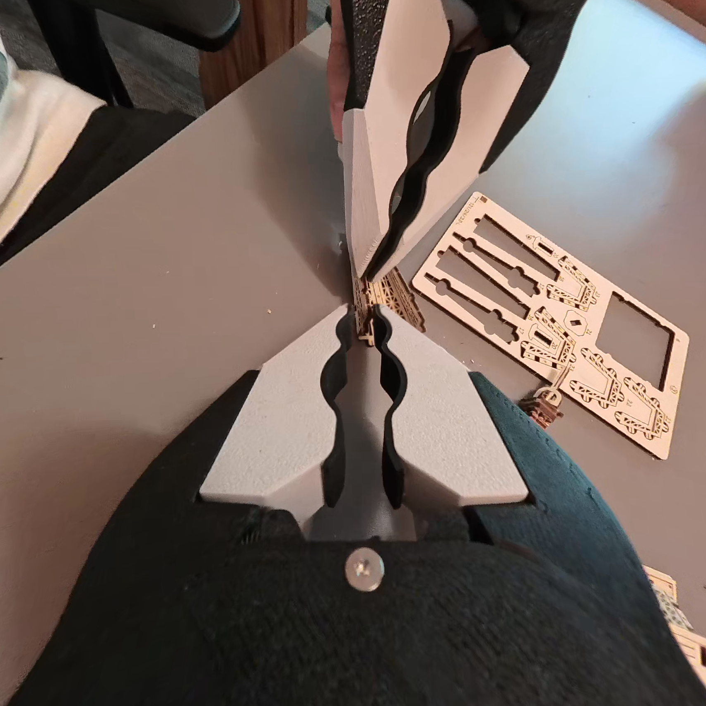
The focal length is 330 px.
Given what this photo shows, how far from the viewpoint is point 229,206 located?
0.173m

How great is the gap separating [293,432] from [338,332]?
45 millimetres

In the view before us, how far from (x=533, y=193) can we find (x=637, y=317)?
4.17 inches

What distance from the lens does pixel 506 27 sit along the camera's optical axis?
112 mm

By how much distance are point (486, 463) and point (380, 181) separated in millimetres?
106

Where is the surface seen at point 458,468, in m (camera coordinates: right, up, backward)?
(0.022, -0.024, -0.069)

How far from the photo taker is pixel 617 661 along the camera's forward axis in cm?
4.2

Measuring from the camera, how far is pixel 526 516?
61 mm

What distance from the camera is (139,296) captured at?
0.493 ft

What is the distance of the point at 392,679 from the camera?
42mm

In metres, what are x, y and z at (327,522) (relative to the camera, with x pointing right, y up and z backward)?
(-0.010, -0.068, -0.138)

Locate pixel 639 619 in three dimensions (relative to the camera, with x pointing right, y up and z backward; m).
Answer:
(0.041, -0.038, -0.049)

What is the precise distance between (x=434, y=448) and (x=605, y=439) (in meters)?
0.156

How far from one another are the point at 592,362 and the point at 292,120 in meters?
0.229

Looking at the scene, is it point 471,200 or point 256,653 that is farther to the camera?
point 471,200

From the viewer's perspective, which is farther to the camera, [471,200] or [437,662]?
[471,200]

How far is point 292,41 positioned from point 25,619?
3.122 ft

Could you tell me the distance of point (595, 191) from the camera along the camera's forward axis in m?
0.235

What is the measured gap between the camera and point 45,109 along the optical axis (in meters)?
0.228

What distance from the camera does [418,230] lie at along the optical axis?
0.141 m
